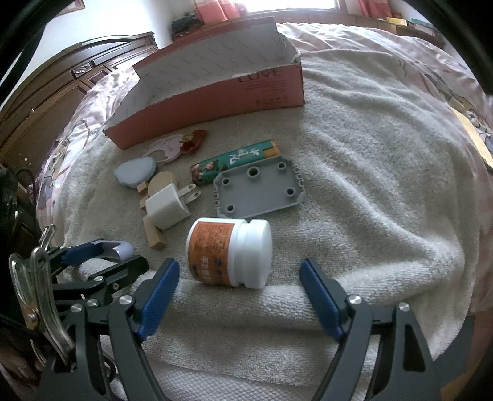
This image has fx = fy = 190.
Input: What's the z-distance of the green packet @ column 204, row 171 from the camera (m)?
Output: 0.157 metres
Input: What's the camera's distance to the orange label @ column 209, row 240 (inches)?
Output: 3.8 inches
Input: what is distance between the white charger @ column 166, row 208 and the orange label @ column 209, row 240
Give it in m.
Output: 0.058 metres
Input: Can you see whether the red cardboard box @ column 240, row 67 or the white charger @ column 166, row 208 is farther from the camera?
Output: The red cardboard box
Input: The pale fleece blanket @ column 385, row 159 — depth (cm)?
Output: 12.3 centimetres
